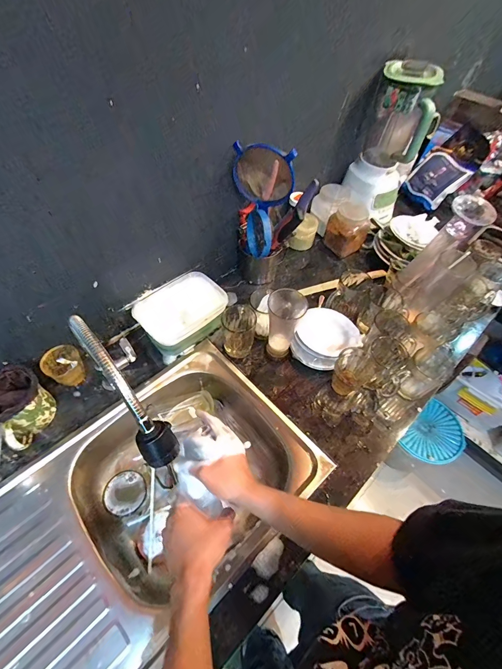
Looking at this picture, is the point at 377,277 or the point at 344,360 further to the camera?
the point at 377,277

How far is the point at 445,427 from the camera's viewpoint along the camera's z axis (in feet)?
4.247

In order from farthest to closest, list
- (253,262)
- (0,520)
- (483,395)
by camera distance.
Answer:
(483,395) > (253,262) > (0,520)

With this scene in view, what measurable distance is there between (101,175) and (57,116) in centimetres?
9.1

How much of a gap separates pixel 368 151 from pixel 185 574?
105.3 centimetres

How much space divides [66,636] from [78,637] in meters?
0.018

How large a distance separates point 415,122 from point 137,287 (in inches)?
30.77

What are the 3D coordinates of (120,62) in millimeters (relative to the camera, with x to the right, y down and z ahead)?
(-175, -364, 421)

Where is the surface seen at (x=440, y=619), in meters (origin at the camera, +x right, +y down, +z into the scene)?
(0.161, 0.243, 0.260)

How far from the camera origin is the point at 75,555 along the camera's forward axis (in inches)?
19.97

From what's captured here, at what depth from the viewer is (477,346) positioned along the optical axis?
103.1cm

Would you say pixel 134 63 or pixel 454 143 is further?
pixel 454 143

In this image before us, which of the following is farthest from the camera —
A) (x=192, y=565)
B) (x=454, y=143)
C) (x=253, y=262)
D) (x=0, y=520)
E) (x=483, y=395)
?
(x=483, y=395)

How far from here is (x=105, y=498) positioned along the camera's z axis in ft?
1.810

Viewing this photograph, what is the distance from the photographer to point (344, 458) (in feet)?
1.988

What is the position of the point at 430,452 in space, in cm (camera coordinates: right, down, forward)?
(72.6, 47.9, 124.7)

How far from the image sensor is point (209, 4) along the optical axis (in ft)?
1.456

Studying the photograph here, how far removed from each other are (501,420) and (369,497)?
634mm

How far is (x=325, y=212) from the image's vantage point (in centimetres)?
95.1

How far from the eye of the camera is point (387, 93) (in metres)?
0.756

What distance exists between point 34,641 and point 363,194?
1.205 m

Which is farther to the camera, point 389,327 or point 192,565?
point 389,327

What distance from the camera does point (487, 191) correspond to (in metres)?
1.139
